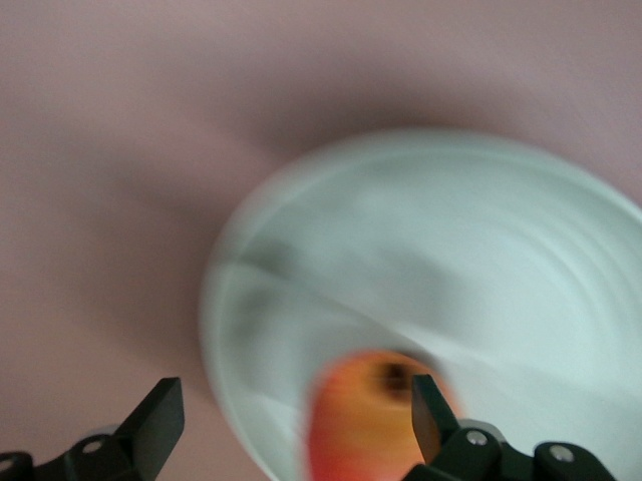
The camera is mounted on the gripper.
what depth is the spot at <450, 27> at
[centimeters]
Roughly 16.1 cm
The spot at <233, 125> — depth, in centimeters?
Roughly 20.4 cm
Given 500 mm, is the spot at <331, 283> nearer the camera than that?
Yes
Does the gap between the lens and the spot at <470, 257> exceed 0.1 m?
Yes
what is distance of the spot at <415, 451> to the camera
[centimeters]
Roughly 15.8 cm
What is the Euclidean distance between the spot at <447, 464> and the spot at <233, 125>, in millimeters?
Roughly 178 mm
